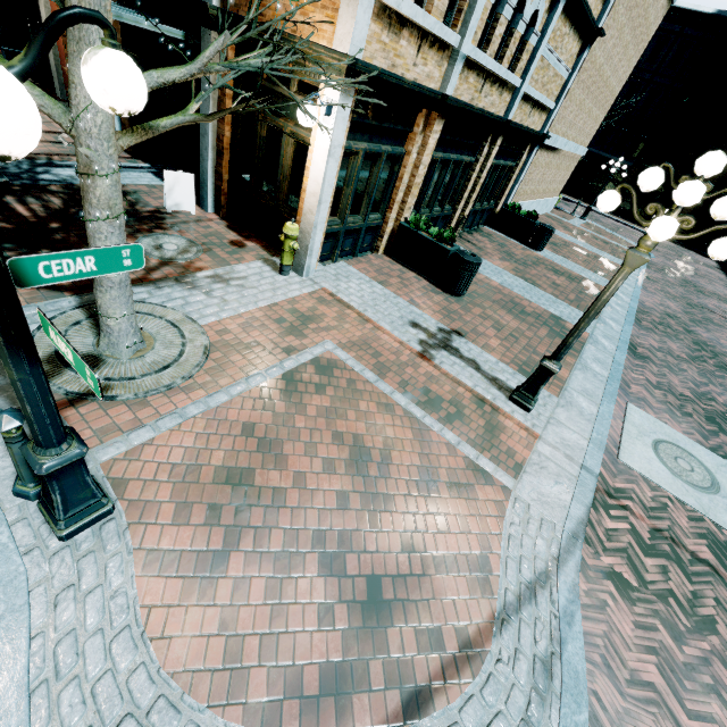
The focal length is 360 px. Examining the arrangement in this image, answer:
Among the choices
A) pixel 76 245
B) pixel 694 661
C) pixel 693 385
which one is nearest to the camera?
pixel 694 661

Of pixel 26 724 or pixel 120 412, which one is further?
pixel 120 412

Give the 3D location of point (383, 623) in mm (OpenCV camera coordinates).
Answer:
(168, 2195, 3074)

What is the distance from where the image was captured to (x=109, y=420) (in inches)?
143

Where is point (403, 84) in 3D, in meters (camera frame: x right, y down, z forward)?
(0.67, -4.62, 6.02)

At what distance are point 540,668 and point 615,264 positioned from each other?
58.0ft

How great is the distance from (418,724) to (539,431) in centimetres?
395

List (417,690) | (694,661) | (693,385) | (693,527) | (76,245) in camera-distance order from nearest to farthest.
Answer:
(417,690), (694,661), (693,527), (76,245), (693,385)

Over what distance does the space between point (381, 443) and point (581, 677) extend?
272 centimetres

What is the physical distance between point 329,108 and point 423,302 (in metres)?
3.84

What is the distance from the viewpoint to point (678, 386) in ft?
27.8

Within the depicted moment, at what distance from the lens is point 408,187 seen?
820cm

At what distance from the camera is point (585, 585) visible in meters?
3.90

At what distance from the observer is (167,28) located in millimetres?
6406

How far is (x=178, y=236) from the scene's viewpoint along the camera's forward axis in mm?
6730

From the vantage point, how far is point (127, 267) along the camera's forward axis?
2121mm

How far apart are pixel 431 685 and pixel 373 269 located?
7.11 metres

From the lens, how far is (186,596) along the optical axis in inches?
111

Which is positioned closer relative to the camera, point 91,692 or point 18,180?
point 91,692

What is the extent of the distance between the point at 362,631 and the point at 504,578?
154 cm

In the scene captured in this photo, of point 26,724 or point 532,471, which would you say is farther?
point 532,471

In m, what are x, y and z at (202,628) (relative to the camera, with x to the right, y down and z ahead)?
(-1.20, 1.97, 2.71)

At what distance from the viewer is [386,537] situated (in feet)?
11.7
